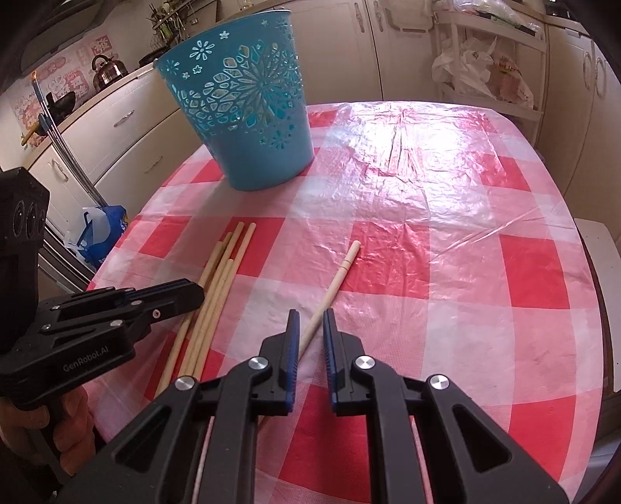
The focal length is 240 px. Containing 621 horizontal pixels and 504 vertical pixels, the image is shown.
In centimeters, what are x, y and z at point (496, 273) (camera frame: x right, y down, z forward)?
(11.6, 0.9, 11.8)

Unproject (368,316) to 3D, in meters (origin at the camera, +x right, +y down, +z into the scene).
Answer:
(0.031, 0.032, 0.127)

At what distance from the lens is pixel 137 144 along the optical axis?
886mm

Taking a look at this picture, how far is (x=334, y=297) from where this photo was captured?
140 millimetres

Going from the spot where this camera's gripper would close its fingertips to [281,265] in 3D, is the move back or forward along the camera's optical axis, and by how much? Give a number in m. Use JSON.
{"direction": "forward", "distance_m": 0.034}

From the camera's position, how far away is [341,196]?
190 mm

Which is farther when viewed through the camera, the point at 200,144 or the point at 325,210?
the point at 200,144

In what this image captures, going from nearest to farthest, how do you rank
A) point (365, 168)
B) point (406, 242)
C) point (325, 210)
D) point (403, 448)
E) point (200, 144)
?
1. point (403, 448)
2. point (406, 242)
3. point (325, 210)
4. point (365, 168)
5. point (200, 144)

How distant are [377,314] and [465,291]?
5.6 cm

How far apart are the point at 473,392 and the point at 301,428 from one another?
0.291ft

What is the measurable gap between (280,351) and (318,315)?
0.05 meters

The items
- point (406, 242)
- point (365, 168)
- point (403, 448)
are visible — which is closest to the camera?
point (403, 448)

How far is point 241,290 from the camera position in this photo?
159mm

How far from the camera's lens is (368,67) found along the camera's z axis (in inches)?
28.26

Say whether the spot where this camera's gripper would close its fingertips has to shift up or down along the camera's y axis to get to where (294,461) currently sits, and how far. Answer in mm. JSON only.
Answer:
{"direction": "down", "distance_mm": 64}

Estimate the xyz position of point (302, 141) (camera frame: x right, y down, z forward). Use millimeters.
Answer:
(-9, -113, 209)

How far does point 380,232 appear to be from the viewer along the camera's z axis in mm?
161

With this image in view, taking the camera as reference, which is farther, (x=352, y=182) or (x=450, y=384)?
(x=352, y=182)

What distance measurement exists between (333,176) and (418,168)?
0.262ft

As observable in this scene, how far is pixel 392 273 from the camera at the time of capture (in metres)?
0.14

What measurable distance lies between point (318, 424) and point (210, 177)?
0.937ft

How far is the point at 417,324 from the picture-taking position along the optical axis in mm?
117

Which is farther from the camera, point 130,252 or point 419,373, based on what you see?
point 130,252

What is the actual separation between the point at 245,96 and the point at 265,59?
0.03 metres

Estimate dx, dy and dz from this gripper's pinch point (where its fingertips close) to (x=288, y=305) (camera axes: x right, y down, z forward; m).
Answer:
(-0.016, -0.008, 0.014)

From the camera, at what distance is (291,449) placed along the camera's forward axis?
92mm

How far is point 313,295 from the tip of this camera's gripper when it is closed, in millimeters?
21
